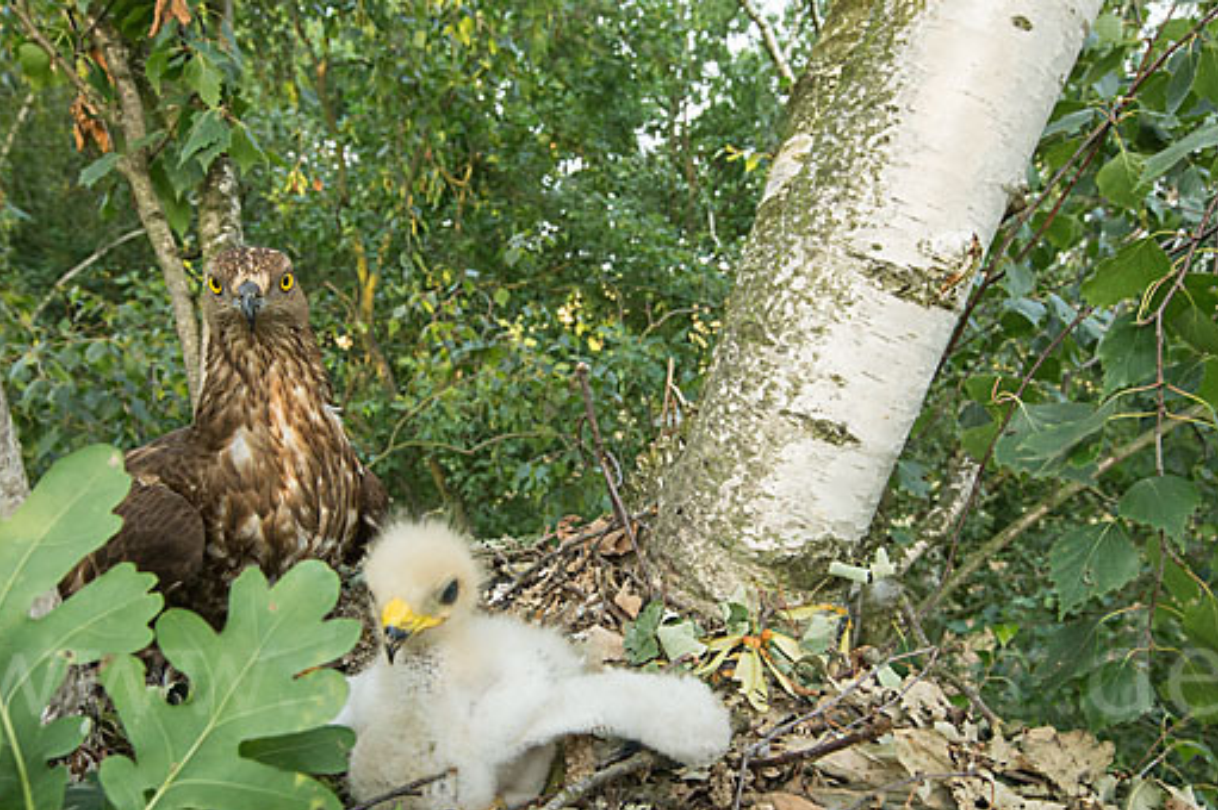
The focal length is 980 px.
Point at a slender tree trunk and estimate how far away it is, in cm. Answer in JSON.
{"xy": [151, 198], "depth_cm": 88.1}
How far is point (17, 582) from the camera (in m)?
0.297
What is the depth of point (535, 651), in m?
0.607
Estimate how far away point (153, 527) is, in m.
0.695
